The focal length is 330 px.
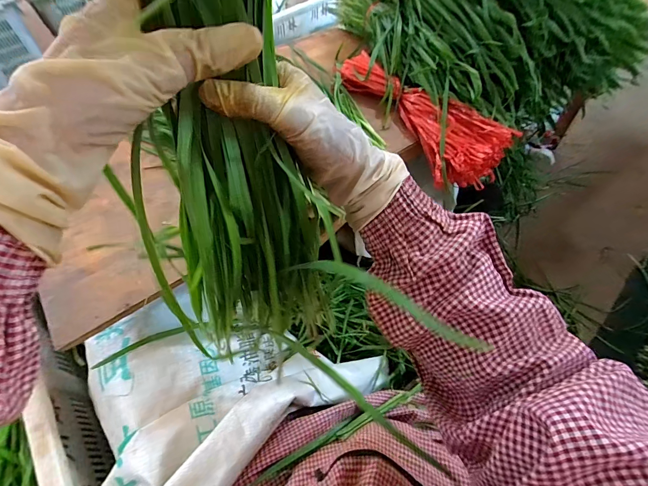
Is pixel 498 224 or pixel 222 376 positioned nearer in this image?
pixel 222 376

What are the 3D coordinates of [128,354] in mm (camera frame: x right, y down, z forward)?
(-250, 143, 422)

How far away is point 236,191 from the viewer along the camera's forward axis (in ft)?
0.70

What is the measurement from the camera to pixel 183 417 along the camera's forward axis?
380mm

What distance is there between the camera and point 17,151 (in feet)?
0.40

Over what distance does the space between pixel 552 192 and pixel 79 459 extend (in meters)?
1.25

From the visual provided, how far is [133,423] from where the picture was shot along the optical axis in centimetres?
38.0

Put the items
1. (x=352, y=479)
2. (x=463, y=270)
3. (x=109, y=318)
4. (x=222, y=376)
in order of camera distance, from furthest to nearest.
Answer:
(x=222, y=376)
(x=109, y=318)
(x=352, y=479)
(x=463, y=270)

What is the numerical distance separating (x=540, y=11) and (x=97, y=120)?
626 mm

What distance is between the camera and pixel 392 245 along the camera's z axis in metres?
0.24

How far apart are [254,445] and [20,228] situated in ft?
1.04

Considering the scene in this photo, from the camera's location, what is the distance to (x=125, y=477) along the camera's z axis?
352 millimetres

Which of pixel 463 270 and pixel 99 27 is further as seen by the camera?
pixel 463 270

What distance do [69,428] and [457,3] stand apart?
0.89m

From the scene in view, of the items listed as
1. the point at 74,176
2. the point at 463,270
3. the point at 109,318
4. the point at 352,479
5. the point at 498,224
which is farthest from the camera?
the point at 498,224

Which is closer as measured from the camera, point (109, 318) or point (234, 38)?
point (234, 38)

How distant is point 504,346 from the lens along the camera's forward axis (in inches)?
8.93

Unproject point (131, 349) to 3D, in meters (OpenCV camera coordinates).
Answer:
(-0.250, 0.138, 0.427)

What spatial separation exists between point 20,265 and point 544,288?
1018 millimetres

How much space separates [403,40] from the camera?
57.5 cm

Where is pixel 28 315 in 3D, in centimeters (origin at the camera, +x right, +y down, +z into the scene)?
(-13.7, 3.4, 15.3)

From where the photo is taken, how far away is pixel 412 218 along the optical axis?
0.23 meters

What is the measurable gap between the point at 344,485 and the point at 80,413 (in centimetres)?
45.2
